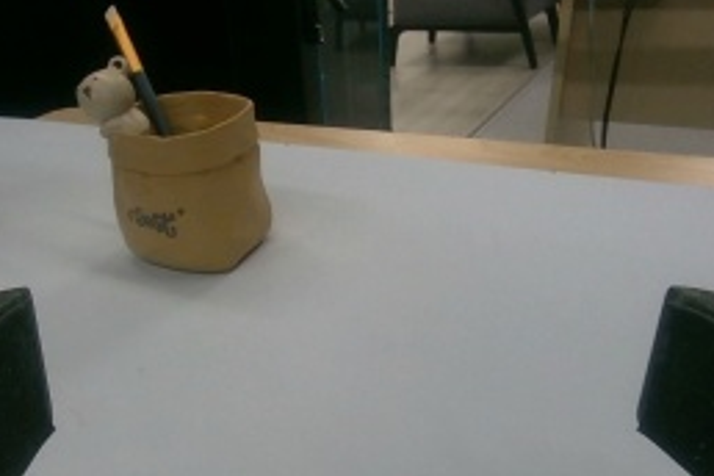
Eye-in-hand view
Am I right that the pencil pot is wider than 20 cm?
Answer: no
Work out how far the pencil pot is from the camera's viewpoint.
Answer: 29.5 cm
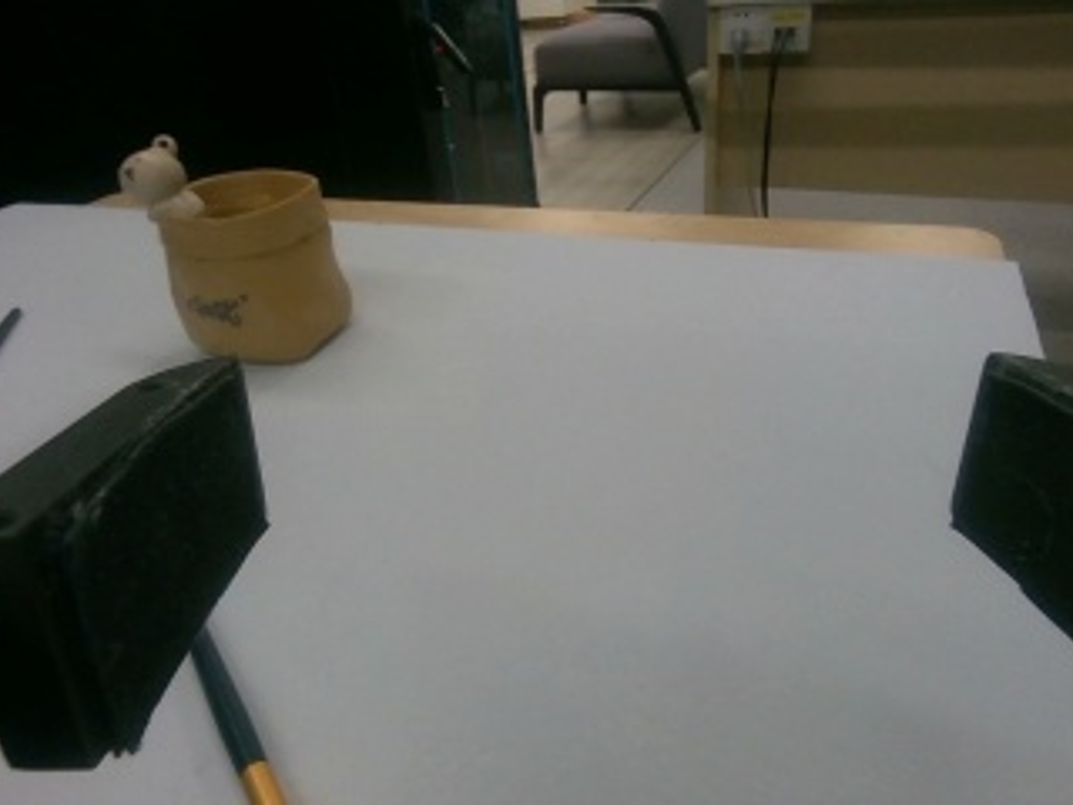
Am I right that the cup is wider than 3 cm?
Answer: yes
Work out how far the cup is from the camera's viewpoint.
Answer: 34.3 cm
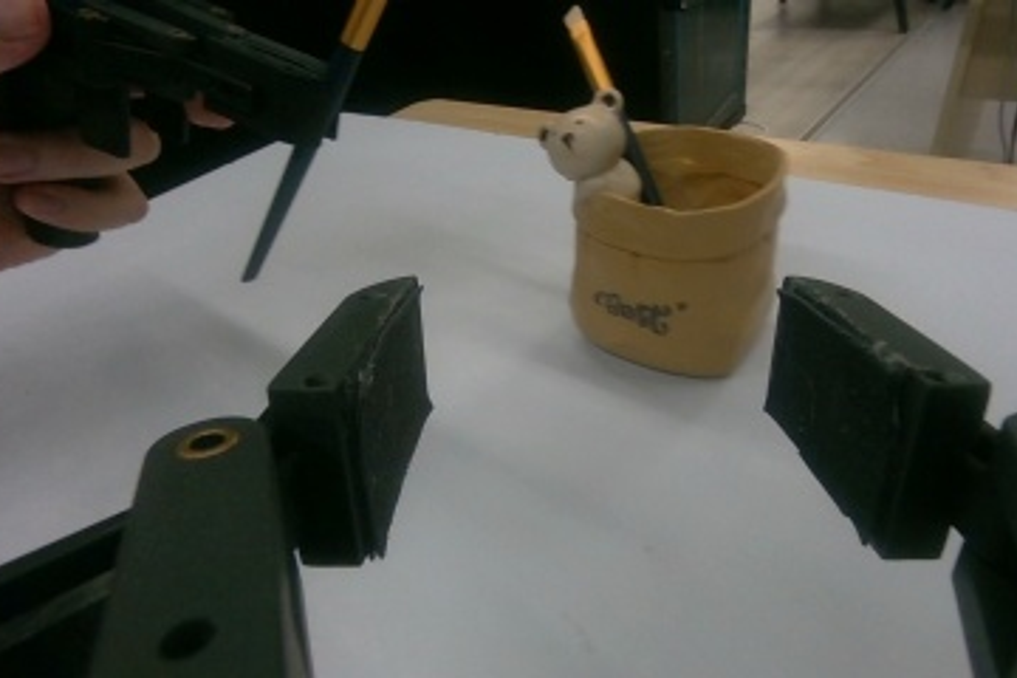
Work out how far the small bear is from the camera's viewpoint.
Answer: 20.6 cm
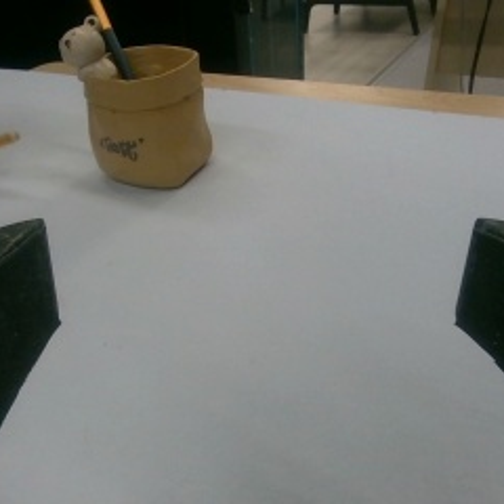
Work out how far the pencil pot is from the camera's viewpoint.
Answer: 28.7 cm
